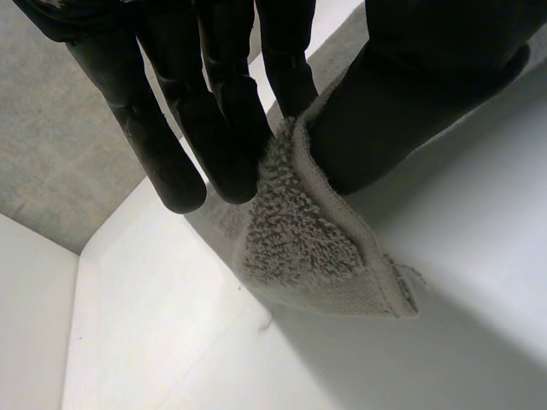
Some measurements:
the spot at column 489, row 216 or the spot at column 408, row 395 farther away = spot at column 489, row 216
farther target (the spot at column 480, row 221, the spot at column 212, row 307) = spot at column 212, row 307
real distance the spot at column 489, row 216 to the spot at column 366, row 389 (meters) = 0.12
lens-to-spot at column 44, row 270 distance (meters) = 0.57
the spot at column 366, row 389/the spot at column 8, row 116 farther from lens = spot at column 8, row 116
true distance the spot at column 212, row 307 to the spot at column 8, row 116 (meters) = 0.57
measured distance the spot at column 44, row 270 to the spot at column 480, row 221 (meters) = 0.65
